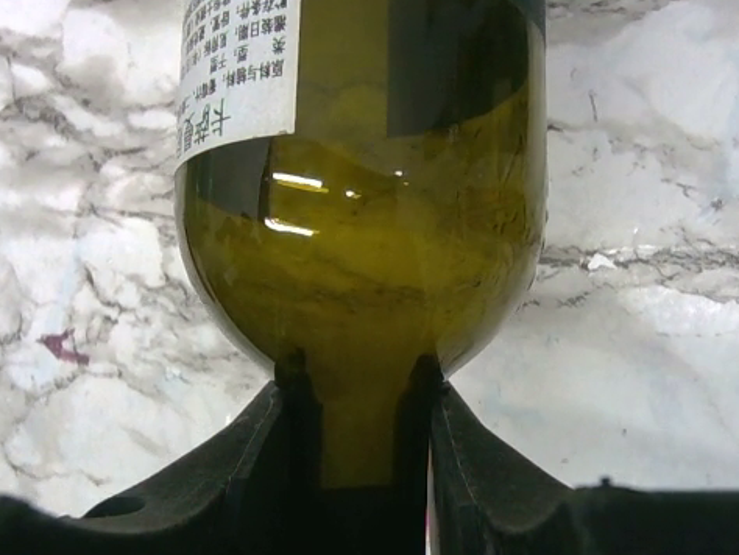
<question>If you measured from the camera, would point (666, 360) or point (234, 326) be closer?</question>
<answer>Point (234, 326)</answer>
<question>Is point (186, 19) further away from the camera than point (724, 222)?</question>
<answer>Nope</answer>
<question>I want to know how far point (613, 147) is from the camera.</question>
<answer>22.1 cm</answer>
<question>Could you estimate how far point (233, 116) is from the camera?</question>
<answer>9.6 cm</answer>
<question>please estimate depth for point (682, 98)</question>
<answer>21.6 cm</answer>
